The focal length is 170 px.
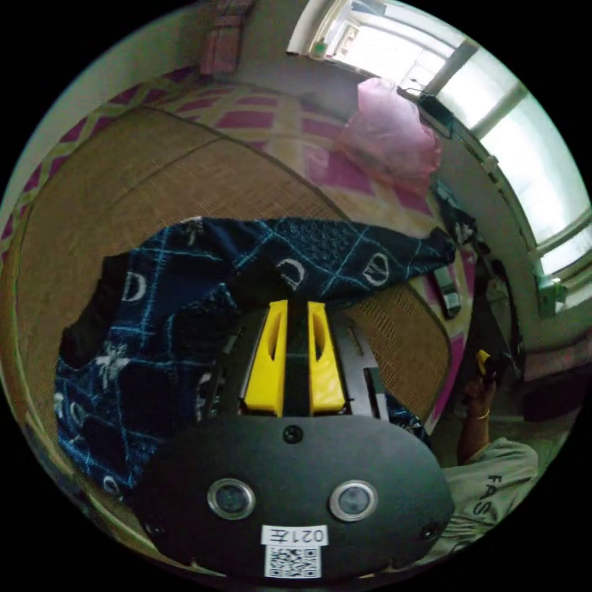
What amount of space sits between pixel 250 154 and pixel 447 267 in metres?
0.718

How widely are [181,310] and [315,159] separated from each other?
541 mm

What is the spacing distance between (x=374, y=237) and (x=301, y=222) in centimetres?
17.3

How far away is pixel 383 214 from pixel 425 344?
1.234ft

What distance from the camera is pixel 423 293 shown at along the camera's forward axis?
0.390 metres

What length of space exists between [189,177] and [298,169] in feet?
0.932

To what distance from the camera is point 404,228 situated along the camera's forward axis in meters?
0.455

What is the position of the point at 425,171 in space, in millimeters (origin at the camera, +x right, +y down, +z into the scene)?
(515, -530, 478)

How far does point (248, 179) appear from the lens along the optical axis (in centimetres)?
33.9

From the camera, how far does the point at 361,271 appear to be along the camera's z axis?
0.322 metres

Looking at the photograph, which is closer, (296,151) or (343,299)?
(343,299)

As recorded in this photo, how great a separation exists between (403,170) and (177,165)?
771 mm

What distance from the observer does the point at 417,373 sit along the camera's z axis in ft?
1.063

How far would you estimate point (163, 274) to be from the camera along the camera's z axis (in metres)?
0.227

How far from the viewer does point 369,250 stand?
0.344 metres

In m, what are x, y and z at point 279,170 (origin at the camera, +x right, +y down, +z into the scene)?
(-0.053, -0.333, 0.372)

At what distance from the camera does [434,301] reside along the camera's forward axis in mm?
399

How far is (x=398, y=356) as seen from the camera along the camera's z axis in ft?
1.041

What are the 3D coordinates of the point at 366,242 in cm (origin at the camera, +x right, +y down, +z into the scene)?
(14.5, -12.5, 34.9)

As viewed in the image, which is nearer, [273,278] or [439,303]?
[273,278]
